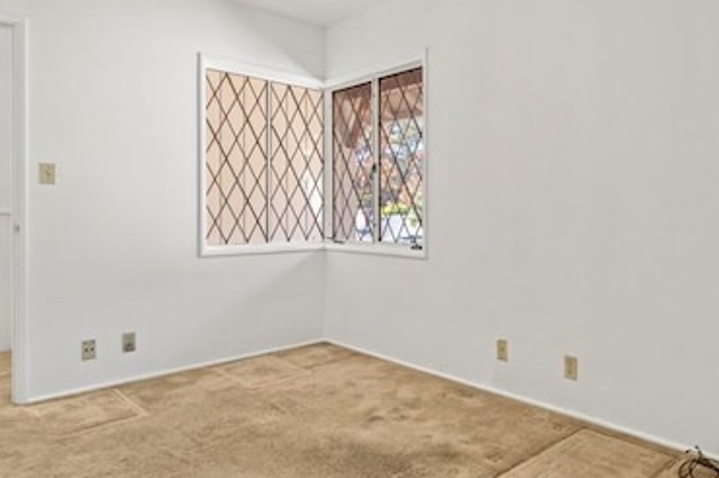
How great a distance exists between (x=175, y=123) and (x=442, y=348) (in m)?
2.20

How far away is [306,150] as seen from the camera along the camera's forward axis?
171 inches

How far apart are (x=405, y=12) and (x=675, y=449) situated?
115 inches

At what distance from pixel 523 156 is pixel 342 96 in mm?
1899

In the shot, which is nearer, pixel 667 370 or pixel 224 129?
pixel 667 370

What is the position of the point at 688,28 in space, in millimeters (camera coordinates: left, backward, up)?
(-1373, -1986, 881)

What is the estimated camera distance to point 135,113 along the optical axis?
3454mm

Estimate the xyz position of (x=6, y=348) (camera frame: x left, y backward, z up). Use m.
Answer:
(2.53, -4.52, -0.79)

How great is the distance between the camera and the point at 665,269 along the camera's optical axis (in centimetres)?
212

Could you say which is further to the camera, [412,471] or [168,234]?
[168,234]

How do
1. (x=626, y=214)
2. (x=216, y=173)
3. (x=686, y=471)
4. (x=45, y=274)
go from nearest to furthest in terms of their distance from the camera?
(x=686, y=471) < (x=626, y=214) < (x=45, y=274) < (x=216, y=173)

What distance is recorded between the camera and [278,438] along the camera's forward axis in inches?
100.0

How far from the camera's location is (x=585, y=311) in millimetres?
2465

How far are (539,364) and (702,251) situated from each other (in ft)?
3.38

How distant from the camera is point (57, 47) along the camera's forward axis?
3.17 meters

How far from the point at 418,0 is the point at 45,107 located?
2.19 m

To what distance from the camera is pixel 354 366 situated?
3.60m

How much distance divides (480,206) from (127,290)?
2159 millimetres

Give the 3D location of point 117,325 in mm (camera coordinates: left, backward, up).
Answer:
(1369, -3461, -496)

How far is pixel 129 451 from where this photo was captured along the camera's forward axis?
2.50 meters

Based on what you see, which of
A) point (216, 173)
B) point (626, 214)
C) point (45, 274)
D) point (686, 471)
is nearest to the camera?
point (686, 471)

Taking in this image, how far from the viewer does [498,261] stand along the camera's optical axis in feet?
9.48
